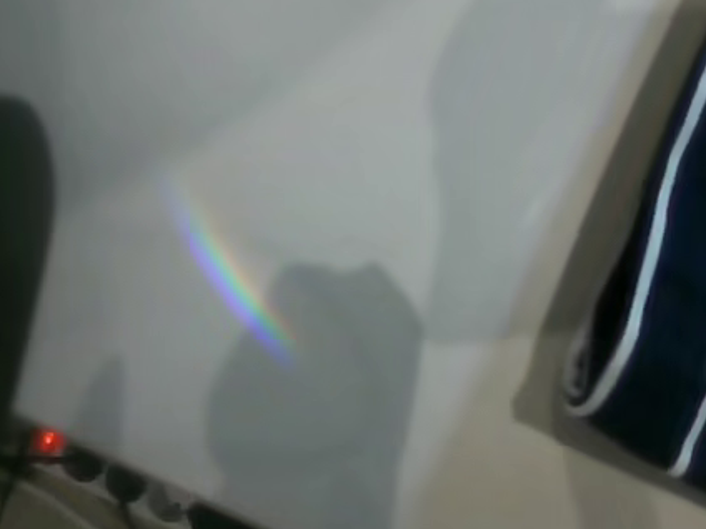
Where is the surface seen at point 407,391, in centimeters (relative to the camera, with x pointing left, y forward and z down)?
(-1.1, 18.2, 2.5)

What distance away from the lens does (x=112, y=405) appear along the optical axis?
178 millimetres

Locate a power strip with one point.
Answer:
[172, 508]

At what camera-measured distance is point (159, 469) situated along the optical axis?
177mm

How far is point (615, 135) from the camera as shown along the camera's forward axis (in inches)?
7.49

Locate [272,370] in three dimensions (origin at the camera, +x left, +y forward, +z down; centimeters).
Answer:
(1.5, 18.1, 2.0)

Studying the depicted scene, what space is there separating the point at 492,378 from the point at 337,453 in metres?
0.034

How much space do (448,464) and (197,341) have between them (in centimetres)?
5.5

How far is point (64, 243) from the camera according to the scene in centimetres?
18.1

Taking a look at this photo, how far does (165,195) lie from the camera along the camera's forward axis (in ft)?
0.600

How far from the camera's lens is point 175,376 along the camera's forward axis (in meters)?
0.179

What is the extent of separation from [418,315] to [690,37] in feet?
0.286

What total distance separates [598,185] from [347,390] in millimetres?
68

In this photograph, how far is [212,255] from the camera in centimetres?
18.2

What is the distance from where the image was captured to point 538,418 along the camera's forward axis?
0.600 feet
